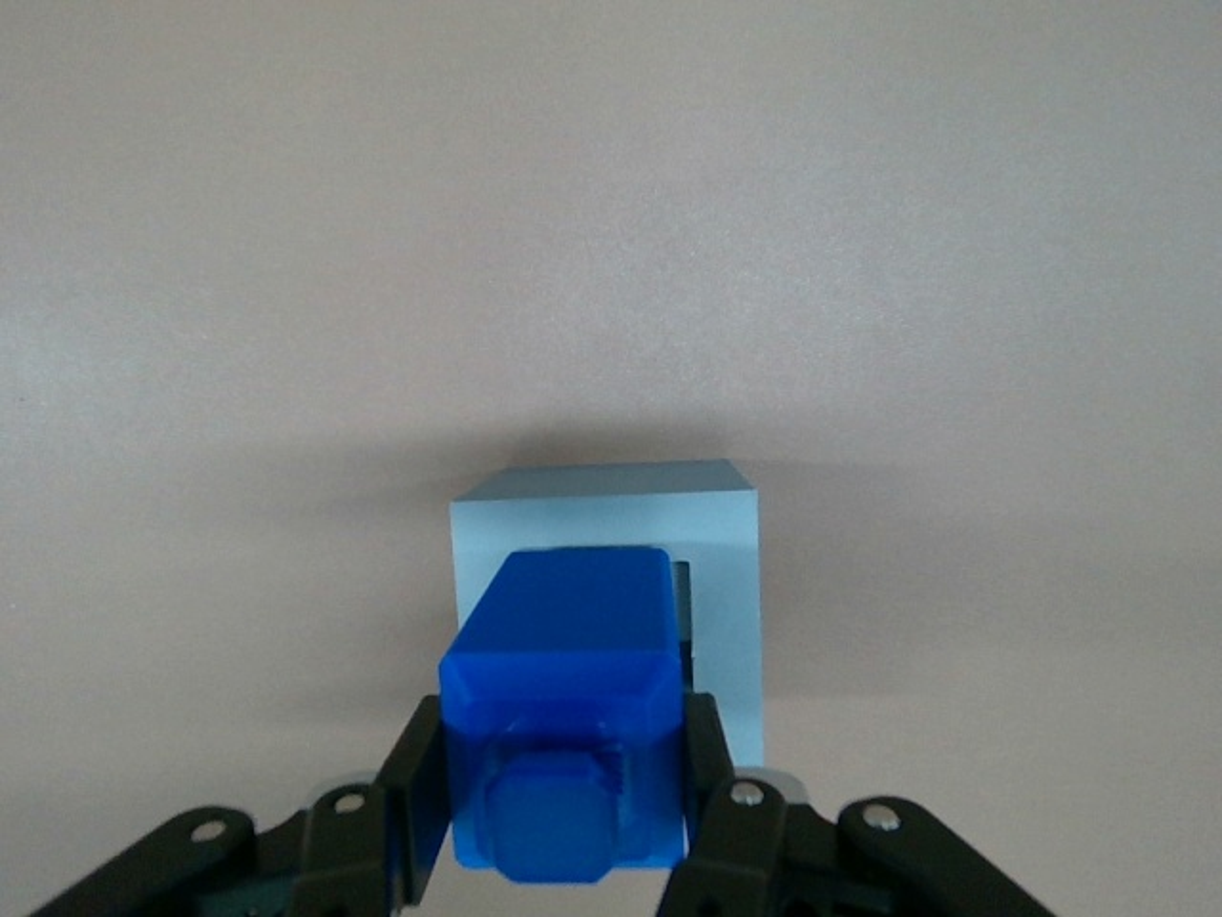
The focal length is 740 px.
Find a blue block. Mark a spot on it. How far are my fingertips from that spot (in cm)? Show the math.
Where the fingertips would meet: pixel (573, 712), depth ≈ 15.5 cm
Blue block: pixel (562, 673), depth ≈ 14.2 cm
Ahead = object depth − fingertip depth = 14.2 − 15.5 = -1.3 cm
Right of the fingertips ≈ -0.1 cm
Down from the fingertips ≈ -1.2 cm
Straight-line distance = √(ahead² + right² + down²) = √((-1.3)² + (-0.1)² + (-1.2)²) = 1.8 cm
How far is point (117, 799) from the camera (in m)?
0.32
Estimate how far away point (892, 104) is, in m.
0.27
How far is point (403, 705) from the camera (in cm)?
30.7
